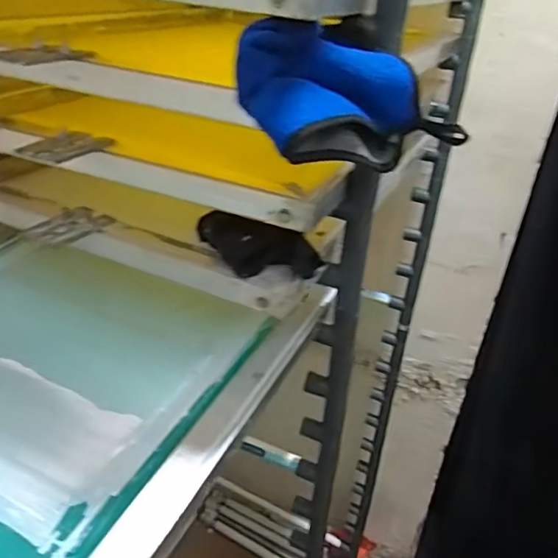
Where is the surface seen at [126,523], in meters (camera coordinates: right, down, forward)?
(-0.107, 0.172, 0.371)

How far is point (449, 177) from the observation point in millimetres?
1056

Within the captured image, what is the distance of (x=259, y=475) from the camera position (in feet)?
5.597

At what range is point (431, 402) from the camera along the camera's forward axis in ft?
4.367

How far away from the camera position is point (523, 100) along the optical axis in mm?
948

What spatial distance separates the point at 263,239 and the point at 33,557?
295 mm

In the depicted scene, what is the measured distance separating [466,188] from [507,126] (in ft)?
0.448

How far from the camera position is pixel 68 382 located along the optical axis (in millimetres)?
604

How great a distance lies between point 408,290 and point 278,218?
713mm

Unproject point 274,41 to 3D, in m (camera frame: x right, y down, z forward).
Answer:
(-0.003, -0.161, 0.358)

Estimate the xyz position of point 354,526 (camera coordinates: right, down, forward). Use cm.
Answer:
(20.5, 67.2, 143.3)

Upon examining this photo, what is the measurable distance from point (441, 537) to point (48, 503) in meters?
1.436

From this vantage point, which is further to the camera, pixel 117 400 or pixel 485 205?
pixel 485 205

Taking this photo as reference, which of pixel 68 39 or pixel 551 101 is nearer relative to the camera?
pixel 68 39

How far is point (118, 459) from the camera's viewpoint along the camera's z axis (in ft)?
1.453

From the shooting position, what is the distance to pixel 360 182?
498 millimetres

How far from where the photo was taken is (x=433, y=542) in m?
1.561

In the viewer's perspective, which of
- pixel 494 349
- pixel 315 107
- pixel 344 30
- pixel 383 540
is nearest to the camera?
pixel 315 107

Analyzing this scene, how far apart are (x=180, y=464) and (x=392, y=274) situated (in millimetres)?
762

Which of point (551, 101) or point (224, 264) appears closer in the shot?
point (224, 264)

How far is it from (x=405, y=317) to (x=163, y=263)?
72.4 cm

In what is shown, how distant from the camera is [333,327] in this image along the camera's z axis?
1.956 feet

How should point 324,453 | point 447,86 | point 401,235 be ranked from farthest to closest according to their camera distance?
1. point 401,235
2. point 447,86
3. point 324,453
